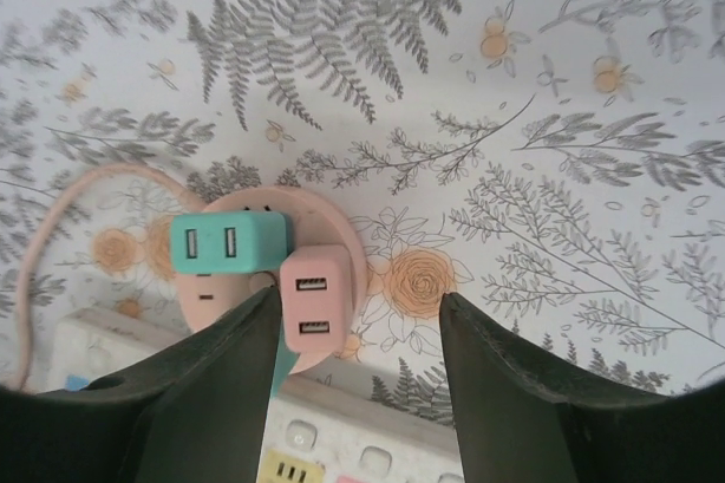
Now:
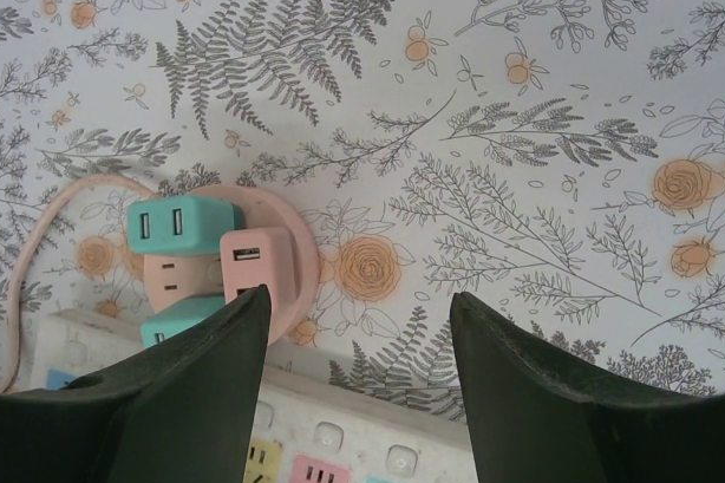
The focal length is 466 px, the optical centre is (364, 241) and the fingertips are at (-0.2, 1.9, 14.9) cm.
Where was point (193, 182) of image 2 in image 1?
[227, 177]
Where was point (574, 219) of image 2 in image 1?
[651, 245]
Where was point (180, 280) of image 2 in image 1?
[217, 290]
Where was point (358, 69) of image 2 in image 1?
[424, 62]
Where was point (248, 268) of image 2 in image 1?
[313, 299]
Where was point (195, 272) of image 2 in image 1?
[235, 283]
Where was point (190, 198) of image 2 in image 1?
[246, 217]
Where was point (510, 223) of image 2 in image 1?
[581, 246]
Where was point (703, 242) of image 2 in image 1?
out of view
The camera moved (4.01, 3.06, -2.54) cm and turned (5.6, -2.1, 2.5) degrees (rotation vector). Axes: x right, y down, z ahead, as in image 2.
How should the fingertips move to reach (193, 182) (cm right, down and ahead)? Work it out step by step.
In image 1: (227, 177)
Lens distortion: small
With the camera's turn undone = (227, 177) rotated by (-5.6, 2.1, -2.5) degrees = (245, 229)
Parallax in x = 245 - 193 = 52 px
Pixels from centre = 245 - 364 = -119 px
Depth = (focal length × move right - pixels from centre × move ahead) / parallax = (466 × 4.01 - (-119) × (-2.54)) / 52 = (1868.66 - 302.26) / 52 = 1566.4 / 52 = 30.1 cm
Right of the camera = (x - centre x) × depth / focal length = (193 - 364) × 30.1 / 466 = -11.0 cm
Down from the camera = (y - centre y) × depth / focal length = (182 - 241) × 30.1 / 466 = -3.8 cm
From the fingertips = (right, down, depth) - fingertips = (-11.0, -3.8, 30.1) - (-0.2, 1.9, 14.9) = (-10.8, -5.7, 15.2) cm
If I closed now, would that point be between the fingertips? no
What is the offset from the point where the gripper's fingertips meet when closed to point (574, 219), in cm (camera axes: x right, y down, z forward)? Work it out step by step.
In image 1: (651, 245)
Lens distortion: small
With the camera's turn undone = (651, 245) rotated by (-5.6, 2.1, -2.5) degrees = (677, 278)
Parallax in x = 677 - 574 = 103 px
Pixels from centre = 677 - 364 = 313 px
Depth = (focal length × move right - pixels from centre × move ahead) / parallax = (466 × 4.01 - 313 × (-2.54)) / 103 = (1868.66 - (-795.02)) / 103 = 2663.68 / 103 = 25.9 cm
Right of the camera = (x - centre x) × depth / focal length = (574 - 364) × 25.9 / 466 = 11.7 cm
Down from the camera = (y - centre y) × depth / focal length = (219 - 241) × 25.9 / 466 = -1.2 cm
From the fingertips = (right, down, depth) - fingertips = (11.7, -1.2, 25.9) - (-0.2, 1.9, 14.9) = (11.9, -3.1, 11.0) cm
If I closed now, would that point be between the fingertips? no
